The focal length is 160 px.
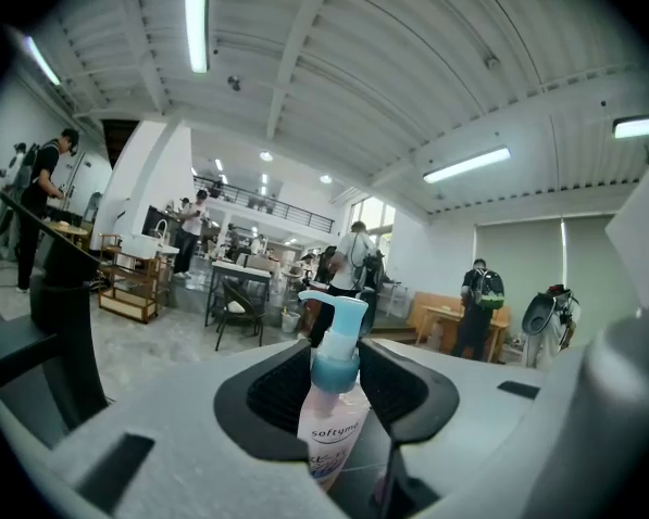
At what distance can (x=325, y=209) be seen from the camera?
216.70 inches

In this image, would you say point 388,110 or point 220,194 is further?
point 220,194

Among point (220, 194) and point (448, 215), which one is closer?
point (448, 215)

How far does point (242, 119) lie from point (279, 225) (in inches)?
132.37

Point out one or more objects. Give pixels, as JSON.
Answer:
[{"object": "soap dispenser", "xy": [329, 432]}]

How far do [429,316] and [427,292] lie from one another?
705mm

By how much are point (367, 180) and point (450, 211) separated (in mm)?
2144

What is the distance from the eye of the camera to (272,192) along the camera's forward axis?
5333 millimetres

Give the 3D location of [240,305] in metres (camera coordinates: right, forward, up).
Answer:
(-0.765, 1.396, -0.421)

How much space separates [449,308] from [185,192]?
7226 millimetres

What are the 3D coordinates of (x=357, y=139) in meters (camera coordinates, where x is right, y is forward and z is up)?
(0.455, 2.041, 1.743)

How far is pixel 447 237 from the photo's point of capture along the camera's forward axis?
3.17 metres

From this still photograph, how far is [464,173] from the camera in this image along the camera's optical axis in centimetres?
191.0

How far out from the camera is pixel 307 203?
5240mm

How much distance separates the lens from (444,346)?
2.48m

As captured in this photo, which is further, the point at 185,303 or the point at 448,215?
the point at 448,215

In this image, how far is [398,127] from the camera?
1.62 meters

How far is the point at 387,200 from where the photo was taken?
3.11 metres
